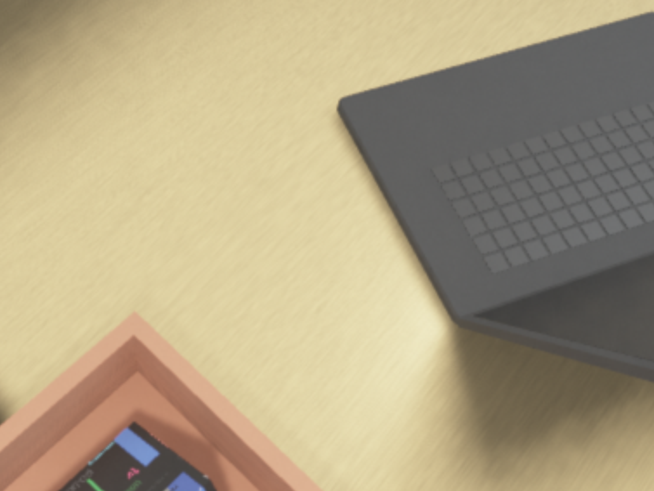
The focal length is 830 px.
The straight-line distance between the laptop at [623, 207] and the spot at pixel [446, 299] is 7.5 inches.
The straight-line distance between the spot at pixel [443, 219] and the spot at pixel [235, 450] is 11.1 inches.
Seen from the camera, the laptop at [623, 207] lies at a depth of 30.2 inches.
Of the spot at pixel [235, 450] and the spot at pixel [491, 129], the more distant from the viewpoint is the spot at pixel [491, 129].
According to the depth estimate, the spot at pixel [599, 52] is 33.8 inches from the camera.
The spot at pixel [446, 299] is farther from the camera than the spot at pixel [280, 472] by 6.3 inches.
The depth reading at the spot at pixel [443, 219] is 28.8 inches.
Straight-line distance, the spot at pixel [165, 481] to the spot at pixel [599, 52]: 23.6 inches.
